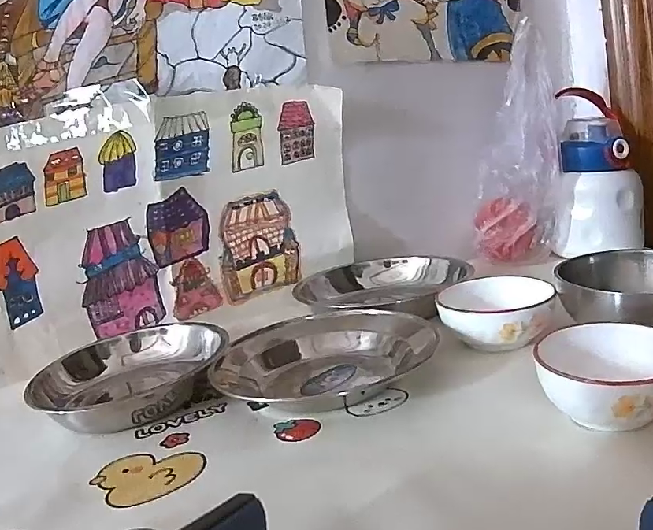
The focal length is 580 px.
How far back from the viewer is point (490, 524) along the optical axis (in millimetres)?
223

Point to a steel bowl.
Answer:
(640,289)

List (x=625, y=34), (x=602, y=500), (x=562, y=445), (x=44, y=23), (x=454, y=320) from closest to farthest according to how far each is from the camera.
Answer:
1. (x=602, y=500)
2. (x=562, y=445)
3. (x=454, y=320)
4. (x=44, y=23)
5. (x=625, y=34)

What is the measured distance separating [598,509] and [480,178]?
495mm

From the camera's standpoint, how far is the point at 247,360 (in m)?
0.433

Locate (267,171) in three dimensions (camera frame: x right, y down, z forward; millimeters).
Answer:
(-62, -97, 596)

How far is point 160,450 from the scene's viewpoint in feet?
1.140

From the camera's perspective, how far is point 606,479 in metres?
0.232

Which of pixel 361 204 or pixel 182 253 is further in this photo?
pixel 361 204

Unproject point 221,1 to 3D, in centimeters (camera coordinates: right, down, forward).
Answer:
(-11.7, -26.9, 55.1)

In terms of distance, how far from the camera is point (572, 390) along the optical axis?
265 millimetres

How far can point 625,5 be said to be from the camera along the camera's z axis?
60.6cm

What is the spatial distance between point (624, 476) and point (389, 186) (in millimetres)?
464

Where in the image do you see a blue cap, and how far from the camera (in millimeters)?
(588,156), 584 millimeters

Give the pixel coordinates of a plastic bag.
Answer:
(517, 190)

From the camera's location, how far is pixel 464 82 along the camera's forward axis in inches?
26.28

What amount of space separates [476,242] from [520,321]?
27.7cm

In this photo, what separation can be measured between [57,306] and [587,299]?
47.0 centimetres

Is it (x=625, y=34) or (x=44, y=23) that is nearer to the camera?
(x=44, y=23)

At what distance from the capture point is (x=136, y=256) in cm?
55.1
